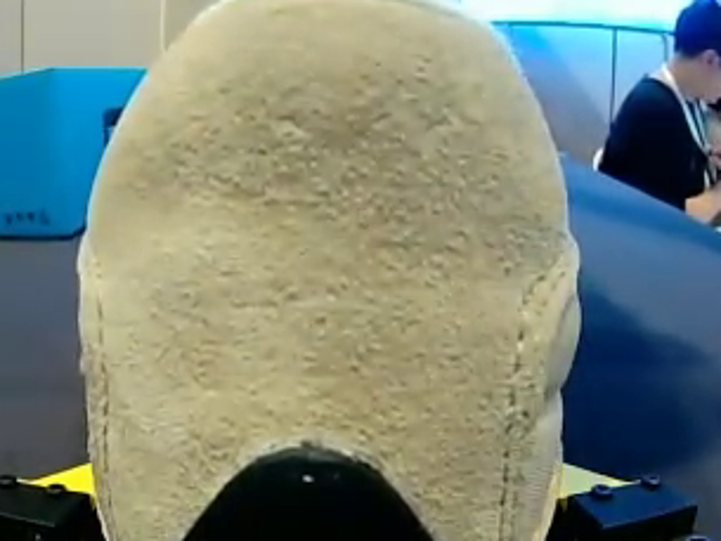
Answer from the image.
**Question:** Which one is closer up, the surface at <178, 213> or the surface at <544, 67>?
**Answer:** The closer one is the surface at <178, 213>.

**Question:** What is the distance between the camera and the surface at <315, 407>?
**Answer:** About 0.058 metres from the camera.

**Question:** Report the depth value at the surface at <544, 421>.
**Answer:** Estimated at 0.064 metres.

